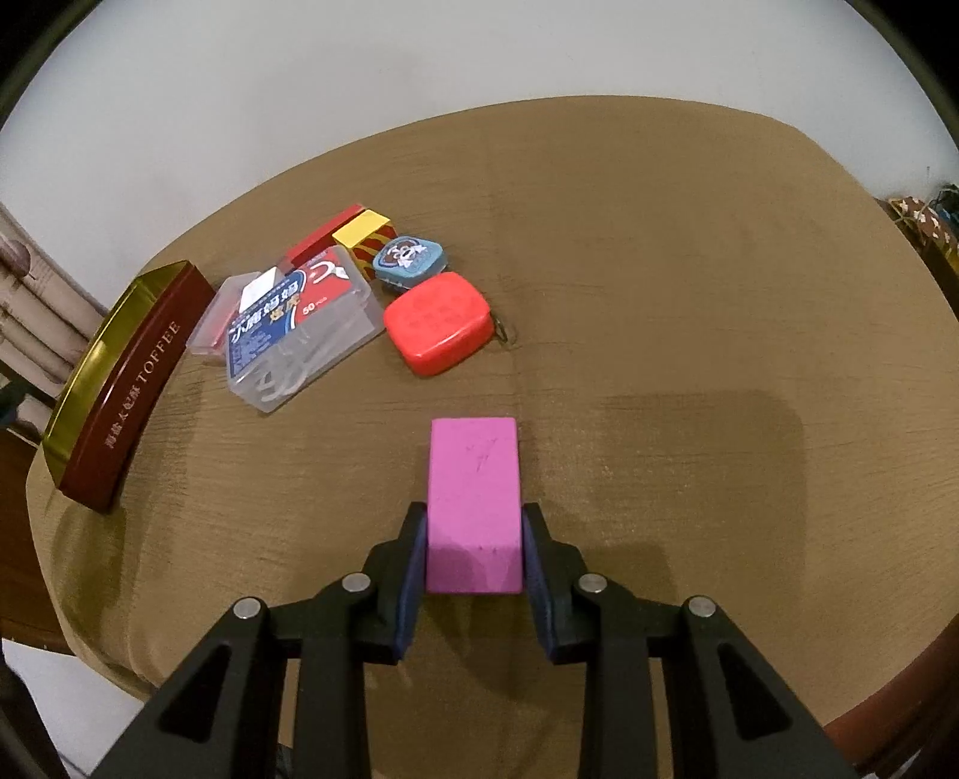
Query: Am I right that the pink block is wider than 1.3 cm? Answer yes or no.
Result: yes
